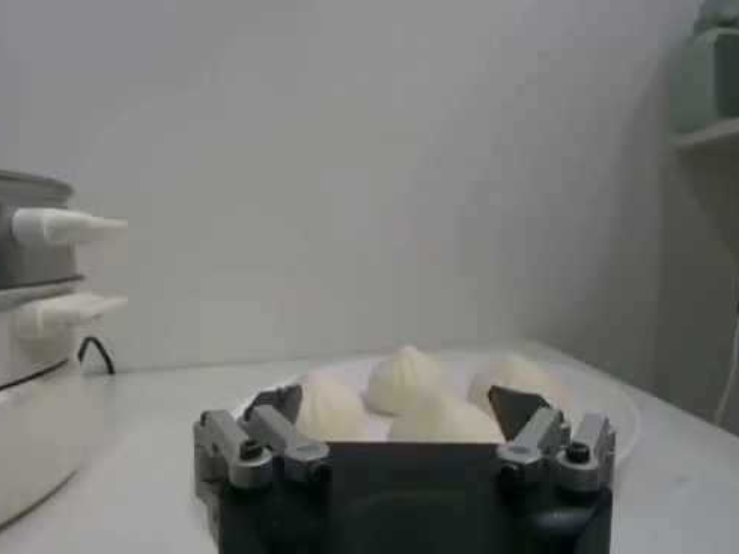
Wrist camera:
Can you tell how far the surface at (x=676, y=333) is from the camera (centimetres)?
Roughly 75.4 centimetres.
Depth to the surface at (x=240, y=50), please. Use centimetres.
64.6 centimetres.
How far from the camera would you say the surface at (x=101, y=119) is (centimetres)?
Its depth is about 65.2 centimetres.
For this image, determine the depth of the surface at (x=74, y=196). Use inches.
It's 25.8 inches away.
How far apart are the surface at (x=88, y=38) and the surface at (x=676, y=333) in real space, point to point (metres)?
Best guess: 0.934 metres.
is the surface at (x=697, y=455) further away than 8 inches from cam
Yes.
